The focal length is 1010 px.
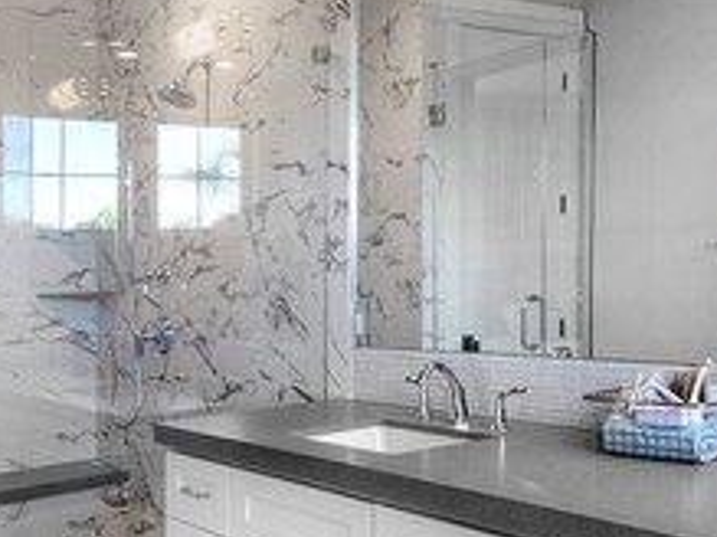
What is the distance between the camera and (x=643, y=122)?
2.10 meters

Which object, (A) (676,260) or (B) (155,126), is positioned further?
(B) (155,126)

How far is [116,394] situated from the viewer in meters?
3.96

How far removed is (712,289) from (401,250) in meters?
1.03

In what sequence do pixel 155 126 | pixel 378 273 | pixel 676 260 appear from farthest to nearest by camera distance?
1. pixel 155 126
2. pixel 378 273
3. pixel 676 260

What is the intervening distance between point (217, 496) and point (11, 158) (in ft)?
6.16

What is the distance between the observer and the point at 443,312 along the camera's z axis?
266 cm

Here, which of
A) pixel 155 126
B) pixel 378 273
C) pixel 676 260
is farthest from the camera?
pixel 155 126

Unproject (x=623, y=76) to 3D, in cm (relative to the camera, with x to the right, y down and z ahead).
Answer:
(58, -41, 214)

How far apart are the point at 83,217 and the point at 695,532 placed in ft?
9.77

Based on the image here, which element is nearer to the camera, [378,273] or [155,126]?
[378,273]

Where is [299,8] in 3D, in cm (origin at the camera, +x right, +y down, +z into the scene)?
(-17, -81, 318)

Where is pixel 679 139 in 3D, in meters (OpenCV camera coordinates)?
(0.66, -0.27, 2.03)

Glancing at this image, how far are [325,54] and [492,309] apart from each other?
1.02m

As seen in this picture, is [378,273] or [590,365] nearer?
[590,365]

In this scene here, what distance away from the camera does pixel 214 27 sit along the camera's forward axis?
3604 millimetres

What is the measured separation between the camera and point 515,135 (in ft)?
8.02

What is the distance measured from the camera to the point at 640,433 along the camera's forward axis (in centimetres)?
183

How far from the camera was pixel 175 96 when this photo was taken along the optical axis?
12.1 feet

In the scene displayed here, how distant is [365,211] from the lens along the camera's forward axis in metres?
2.93

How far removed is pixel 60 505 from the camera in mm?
3959

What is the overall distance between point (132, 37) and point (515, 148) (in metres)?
2.10

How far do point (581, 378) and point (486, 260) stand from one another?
17.5 inches
